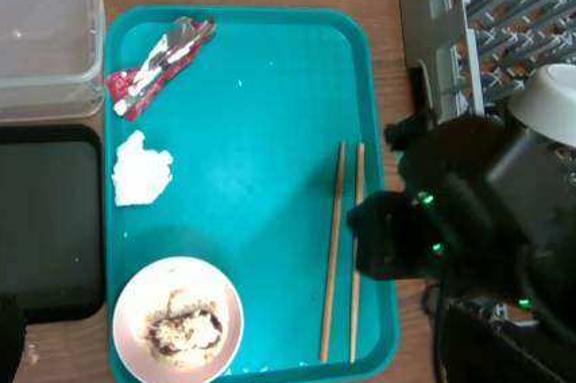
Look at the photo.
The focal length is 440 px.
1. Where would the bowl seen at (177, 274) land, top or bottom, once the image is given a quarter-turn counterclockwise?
bottom
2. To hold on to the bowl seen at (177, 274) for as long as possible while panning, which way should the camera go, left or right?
left
